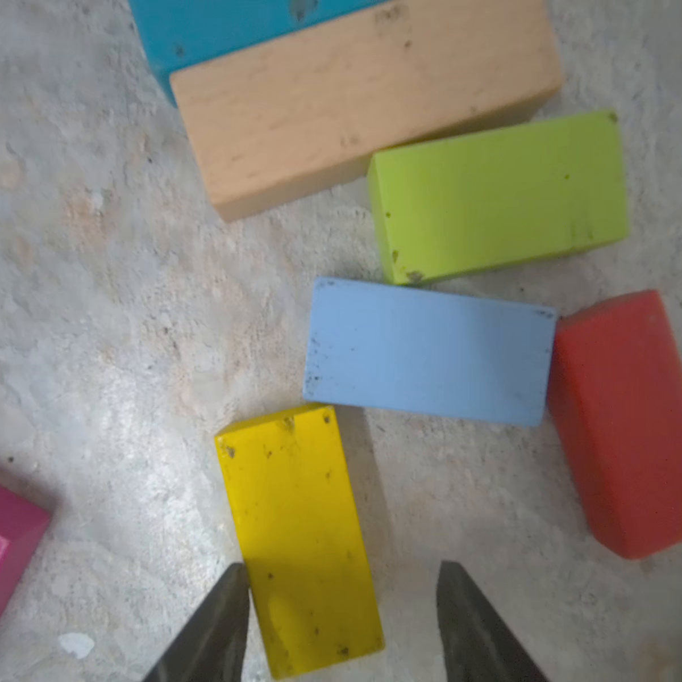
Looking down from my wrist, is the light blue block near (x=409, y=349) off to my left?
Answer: no
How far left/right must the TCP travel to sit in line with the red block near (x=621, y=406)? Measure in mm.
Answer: With respect to the gripper tips, the lateral displacement of the red block near (x=621, y=406) is 70 mm to the right.
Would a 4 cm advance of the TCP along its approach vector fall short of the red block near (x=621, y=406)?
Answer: no
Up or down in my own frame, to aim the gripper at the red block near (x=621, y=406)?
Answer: In the end effector's frame, pointing straight at the red block near (x=621, y=406) requires the gripper to move up.
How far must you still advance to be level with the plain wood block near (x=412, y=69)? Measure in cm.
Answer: The axial distance from the jaws to the plain wood block near (x=412, y=69) is 4.8 cm.
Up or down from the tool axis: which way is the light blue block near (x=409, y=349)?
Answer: To aim directly at the light blue block near (x=409, y=349), the end effector must shift, in its own frame, up.
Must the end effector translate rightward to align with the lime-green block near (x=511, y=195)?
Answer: yes
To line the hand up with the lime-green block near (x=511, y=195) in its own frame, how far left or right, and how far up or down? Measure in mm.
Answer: Aligning the claw with the lime-green block near (x=511, y=195) in gripper coordinates takes 40 mm to the right and 80 mm up.
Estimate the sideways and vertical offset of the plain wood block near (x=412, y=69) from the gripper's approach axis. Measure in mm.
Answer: The in-plane displacement from the gripper axis to the plain wood block near (x=412, y=69) amounts to 16 mm to the right and 105 mm up.
